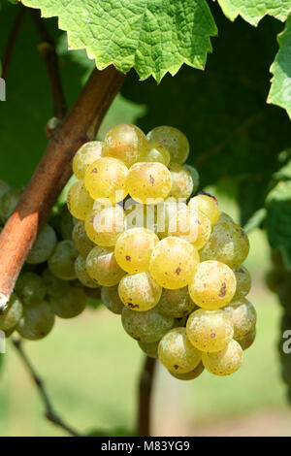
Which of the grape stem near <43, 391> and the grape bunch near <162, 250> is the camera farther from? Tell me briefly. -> That's the grape stem.
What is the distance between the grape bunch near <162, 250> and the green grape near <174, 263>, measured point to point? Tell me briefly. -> Just about 0.005 m.
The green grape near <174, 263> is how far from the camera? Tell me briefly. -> 0.266 m or so.
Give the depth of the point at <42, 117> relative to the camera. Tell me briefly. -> Depth: 0.430 m.
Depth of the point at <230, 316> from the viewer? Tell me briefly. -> Its depth is about 0.278 m.
